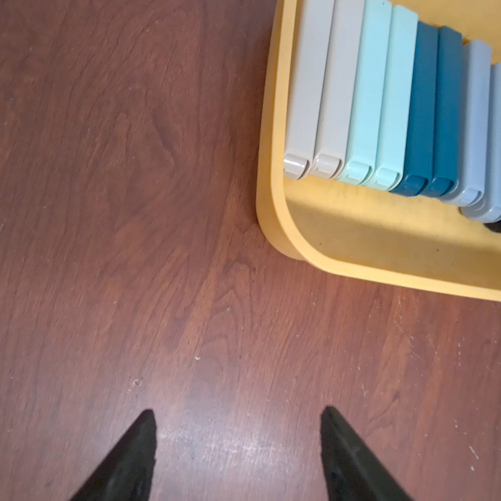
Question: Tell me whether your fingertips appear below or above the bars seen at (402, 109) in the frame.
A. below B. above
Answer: A

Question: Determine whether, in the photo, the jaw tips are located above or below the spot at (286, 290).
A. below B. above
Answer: A

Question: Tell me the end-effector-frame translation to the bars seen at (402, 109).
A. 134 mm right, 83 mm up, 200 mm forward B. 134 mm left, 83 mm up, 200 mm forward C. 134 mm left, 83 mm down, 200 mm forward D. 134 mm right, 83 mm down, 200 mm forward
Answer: A

